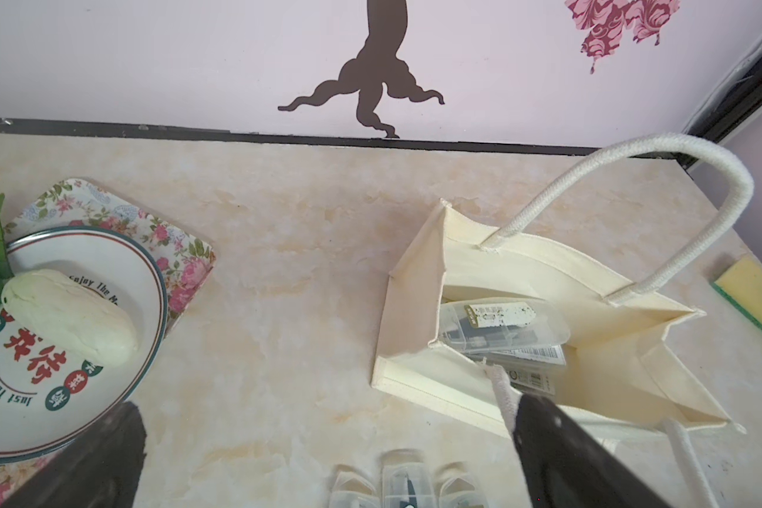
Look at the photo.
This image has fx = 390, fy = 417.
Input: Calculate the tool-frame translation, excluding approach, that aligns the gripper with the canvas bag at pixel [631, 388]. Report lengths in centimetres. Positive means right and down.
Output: (+25.5, +18.8)
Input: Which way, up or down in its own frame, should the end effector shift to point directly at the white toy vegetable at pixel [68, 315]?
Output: down
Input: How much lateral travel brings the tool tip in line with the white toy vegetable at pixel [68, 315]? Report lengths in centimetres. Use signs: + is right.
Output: -21.3
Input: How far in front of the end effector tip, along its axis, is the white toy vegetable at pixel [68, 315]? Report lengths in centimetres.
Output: 19.1
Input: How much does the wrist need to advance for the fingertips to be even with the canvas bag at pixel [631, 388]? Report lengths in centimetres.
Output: 16.5
